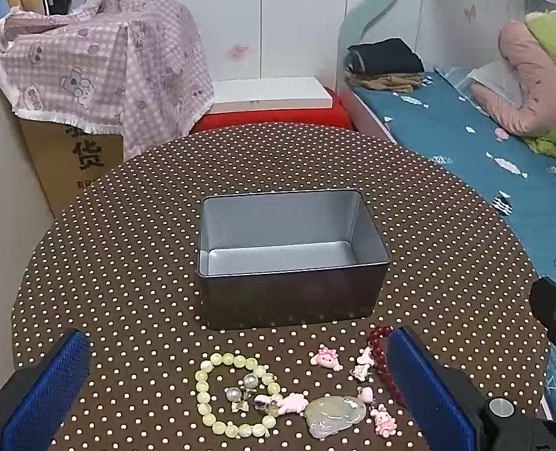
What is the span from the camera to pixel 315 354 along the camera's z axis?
11.08 inches

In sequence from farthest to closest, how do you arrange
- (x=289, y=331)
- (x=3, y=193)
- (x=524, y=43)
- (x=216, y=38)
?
(x=216, y=38) → (x=524, y=43) → (x=3, y=193) → (x=289, y=331)

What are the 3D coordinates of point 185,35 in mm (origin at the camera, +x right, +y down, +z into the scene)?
(-350, -758, 1280)

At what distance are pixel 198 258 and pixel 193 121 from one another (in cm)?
122.6

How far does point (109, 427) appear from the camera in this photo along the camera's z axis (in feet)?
0.724

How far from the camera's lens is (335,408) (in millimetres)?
240

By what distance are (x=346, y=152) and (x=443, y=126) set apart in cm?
96.5

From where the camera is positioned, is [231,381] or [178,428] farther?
[231,381]

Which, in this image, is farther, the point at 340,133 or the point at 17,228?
the point at 17,228

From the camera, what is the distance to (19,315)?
286 mm

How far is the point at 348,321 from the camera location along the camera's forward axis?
307 millimetres

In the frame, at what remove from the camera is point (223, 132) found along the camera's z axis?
56.1 cm

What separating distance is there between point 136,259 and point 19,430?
31.2 cm

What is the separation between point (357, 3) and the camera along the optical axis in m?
1.494

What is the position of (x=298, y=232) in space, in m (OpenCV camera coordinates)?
(0.020, 0.007, 0.360)

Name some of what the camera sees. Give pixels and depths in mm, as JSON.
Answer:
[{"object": "bed", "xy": [536, 199], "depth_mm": 955}, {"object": "round table", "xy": [146, 247], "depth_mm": 369}]

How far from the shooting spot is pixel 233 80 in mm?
1673

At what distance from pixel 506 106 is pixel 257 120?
1.090 meters
